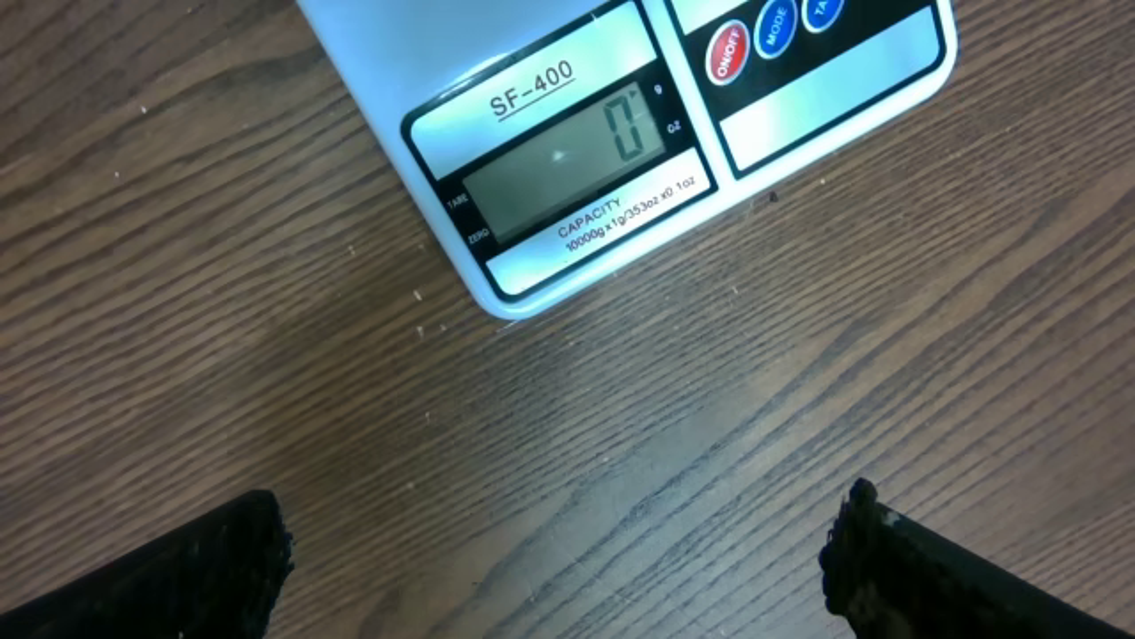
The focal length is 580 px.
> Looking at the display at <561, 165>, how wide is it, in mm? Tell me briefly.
About 19 millimetres.
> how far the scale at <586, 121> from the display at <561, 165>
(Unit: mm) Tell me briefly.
Around 13 millimetres.
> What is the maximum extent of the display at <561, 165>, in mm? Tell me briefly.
I make the display at <561, 165> about 51 millimetres.
